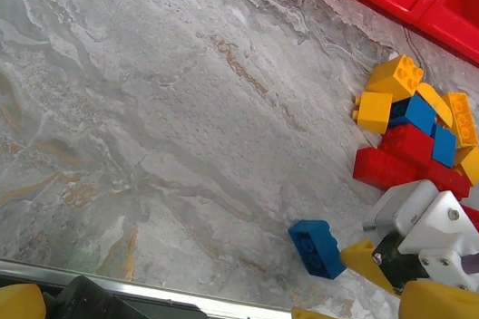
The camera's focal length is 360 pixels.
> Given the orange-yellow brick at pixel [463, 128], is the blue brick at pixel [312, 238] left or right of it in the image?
left
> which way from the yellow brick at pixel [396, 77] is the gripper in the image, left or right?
left
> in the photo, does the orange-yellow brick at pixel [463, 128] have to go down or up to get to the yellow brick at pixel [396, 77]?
up
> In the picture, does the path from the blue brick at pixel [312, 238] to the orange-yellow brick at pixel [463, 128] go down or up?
up
